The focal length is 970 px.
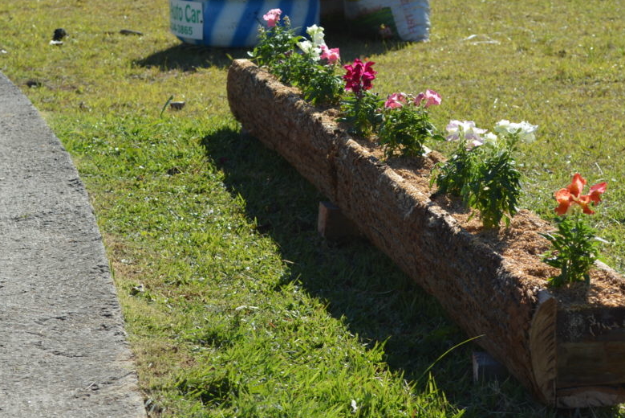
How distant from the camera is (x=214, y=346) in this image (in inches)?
153

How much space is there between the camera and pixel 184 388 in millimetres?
3552

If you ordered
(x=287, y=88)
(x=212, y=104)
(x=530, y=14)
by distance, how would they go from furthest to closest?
(x=530, y=14), (x=212, y=104), (x=287, y=88)

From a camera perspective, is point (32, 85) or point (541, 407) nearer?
point (541, 407)

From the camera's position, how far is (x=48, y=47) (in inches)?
380

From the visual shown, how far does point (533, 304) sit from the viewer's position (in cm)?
321

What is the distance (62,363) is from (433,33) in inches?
287

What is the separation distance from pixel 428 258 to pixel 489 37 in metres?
6.53

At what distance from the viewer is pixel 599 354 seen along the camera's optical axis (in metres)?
3.24

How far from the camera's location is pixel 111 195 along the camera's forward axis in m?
5.72

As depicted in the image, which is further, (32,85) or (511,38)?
(511,38)

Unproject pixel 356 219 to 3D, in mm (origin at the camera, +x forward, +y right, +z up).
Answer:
(4738, 217, -53)

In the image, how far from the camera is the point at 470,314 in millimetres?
3654

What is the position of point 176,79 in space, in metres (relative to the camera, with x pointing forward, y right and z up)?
(8.53, -1.19, 1.13)

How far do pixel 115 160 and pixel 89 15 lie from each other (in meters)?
5.50

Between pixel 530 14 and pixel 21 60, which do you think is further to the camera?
pixel 530 14

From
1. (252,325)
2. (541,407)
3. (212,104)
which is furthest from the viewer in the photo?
(212,104)

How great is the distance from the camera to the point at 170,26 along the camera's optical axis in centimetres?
956

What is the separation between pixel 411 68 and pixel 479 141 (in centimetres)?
458

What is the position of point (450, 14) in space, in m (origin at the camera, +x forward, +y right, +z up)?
(11.19, 1.60, 2.24)

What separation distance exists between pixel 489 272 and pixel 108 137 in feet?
12.9

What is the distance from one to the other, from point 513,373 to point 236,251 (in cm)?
188

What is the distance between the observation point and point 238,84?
6533 millimetres
